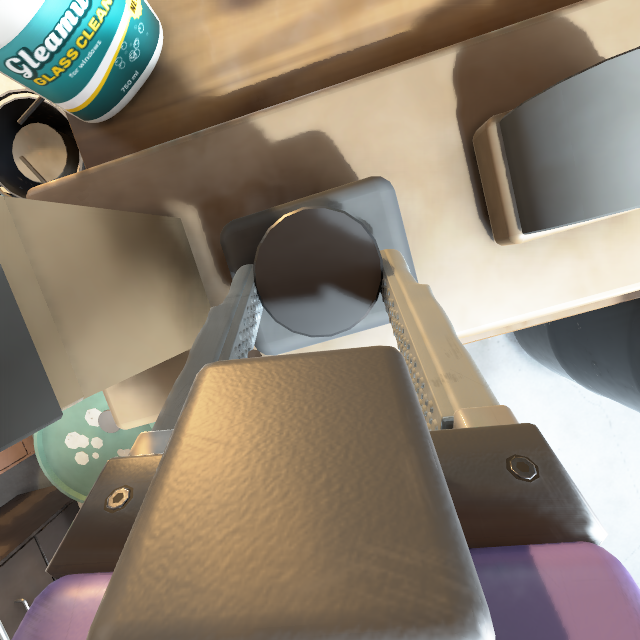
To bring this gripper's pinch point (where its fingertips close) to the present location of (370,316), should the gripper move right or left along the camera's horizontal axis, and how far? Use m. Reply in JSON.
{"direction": "right", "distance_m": 0.028}

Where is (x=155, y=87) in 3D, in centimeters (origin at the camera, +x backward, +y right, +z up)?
(-28.9, -13.9, 19.6)

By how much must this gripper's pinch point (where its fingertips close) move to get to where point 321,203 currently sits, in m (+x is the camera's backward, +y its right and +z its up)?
(-0.011, 0.001, 0.038)

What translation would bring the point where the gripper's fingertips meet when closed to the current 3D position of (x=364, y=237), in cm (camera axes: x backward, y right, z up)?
(2.5, 1.9, 1.1)

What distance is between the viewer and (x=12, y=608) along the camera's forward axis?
3.563 feet

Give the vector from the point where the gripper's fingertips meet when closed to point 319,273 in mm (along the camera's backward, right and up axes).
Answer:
(22, 0, -3)

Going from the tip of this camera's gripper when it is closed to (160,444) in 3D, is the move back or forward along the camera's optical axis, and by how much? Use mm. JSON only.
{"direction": "back", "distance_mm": 90}

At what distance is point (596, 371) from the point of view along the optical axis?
948mm

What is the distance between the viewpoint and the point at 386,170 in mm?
240

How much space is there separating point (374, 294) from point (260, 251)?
2.03 inches

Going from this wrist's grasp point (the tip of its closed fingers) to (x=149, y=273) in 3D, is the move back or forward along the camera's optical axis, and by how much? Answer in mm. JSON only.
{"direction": "forward", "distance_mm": 41}

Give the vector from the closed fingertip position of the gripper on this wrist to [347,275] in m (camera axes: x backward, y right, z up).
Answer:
(0.022, 0.012, -0.004)

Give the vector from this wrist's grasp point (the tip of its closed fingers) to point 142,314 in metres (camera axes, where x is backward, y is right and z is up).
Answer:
(-0.028, -0.101, -0.020)

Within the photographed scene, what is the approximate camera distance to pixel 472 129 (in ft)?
0.769

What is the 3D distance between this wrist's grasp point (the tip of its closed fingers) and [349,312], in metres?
0.031

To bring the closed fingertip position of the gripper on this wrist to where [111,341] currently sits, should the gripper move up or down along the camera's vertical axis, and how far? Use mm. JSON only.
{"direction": "down", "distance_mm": 34}

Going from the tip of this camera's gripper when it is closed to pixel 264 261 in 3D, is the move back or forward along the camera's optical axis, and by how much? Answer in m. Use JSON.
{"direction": "back", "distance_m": 0.022}

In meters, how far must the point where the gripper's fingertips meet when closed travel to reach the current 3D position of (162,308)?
0.107

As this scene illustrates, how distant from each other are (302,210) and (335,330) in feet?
0.171

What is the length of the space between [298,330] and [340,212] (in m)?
0.053
